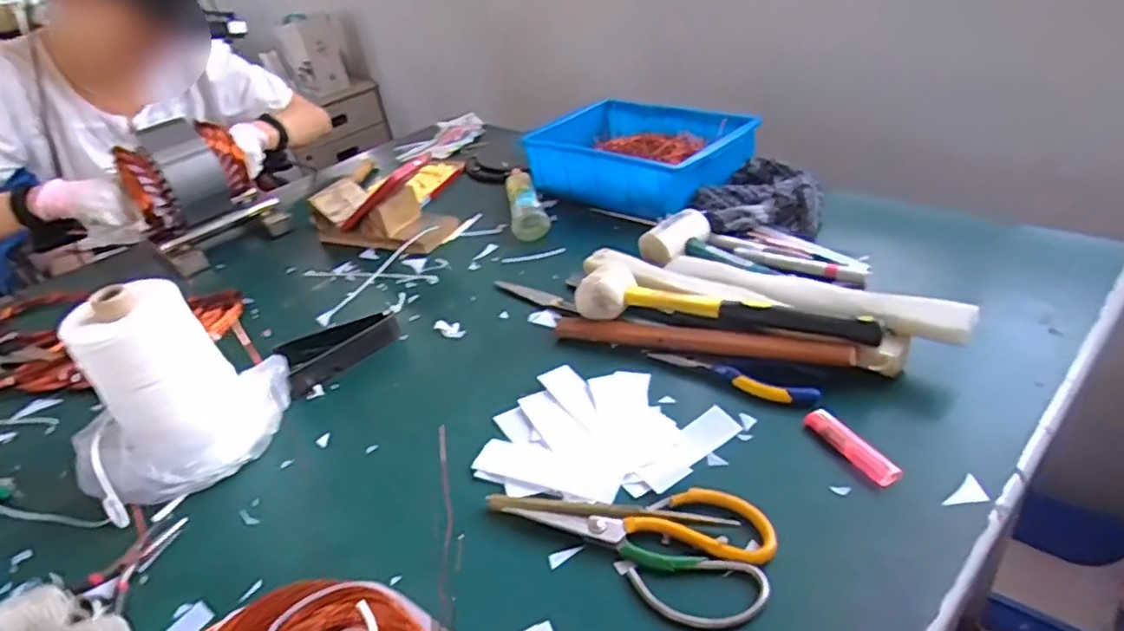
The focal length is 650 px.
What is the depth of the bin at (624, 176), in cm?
94.2
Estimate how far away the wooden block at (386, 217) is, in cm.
93.7
